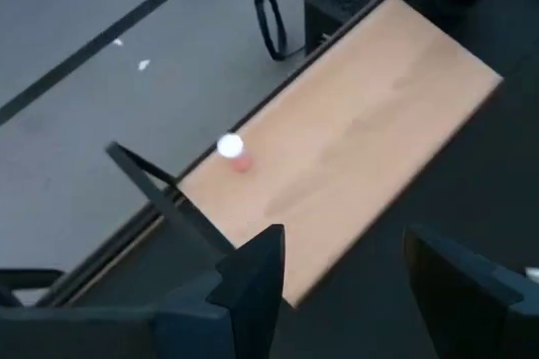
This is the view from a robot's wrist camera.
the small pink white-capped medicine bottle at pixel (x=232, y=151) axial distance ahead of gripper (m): 0.24
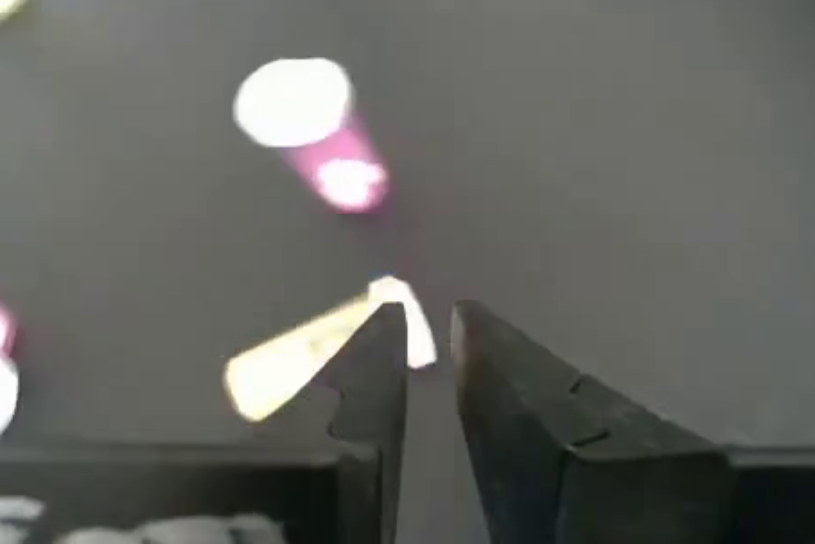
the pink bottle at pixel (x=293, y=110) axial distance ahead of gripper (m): 0.07
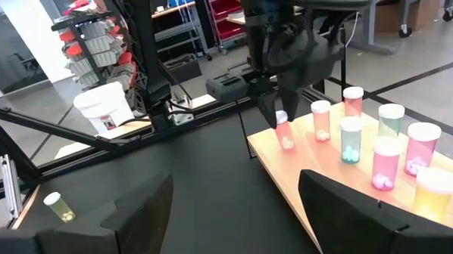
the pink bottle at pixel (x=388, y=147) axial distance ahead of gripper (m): 0.14
